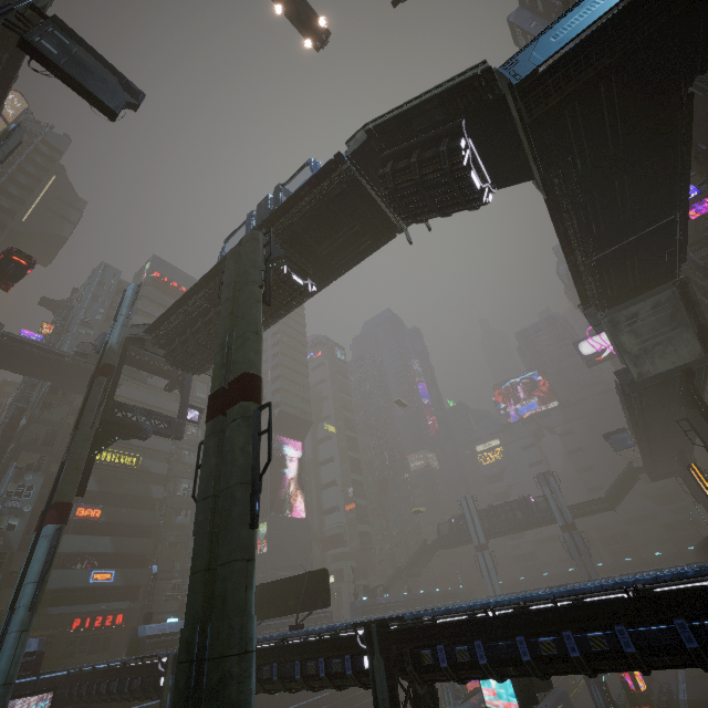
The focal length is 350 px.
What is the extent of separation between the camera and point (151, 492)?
143 ft

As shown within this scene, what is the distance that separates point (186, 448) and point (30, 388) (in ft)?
63.0

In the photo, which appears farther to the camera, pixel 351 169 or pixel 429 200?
pixel 351 169

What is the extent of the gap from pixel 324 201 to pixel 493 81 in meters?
8.60

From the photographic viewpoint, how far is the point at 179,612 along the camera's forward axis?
1617 inches

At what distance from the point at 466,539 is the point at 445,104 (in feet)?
220

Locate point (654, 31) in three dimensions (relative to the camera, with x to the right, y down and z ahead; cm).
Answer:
(936, -1005, 1103)

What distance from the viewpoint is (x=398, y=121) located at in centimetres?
1502

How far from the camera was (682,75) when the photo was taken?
1269cm

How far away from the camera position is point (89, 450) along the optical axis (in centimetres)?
2091

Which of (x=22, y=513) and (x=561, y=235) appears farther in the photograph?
(x=22, y=513)

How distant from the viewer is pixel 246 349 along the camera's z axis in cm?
1229

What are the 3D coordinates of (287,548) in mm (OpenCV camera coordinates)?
(-10818, 31381, 57219)

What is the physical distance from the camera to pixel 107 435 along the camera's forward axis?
22.8 metres

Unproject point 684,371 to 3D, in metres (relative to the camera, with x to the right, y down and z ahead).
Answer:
(23.01, 1.20, 24.67)

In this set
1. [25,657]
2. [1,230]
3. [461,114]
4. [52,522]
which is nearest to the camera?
[461,114]

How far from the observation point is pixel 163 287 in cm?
5978

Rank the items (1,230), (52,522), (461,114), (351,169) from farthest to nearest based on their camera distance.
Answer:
1. (1,230)
2. (52,522)
3. (351,169)
4. (461,114)

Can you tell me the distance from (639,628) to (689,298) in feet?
74.9

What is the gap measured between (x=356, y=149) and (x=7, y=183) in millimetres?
59462

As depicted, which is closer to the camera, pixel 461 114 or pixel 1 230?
pixel 461 114

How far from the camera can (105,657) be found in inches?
1420

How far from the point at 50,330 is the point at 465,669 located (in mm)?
61848
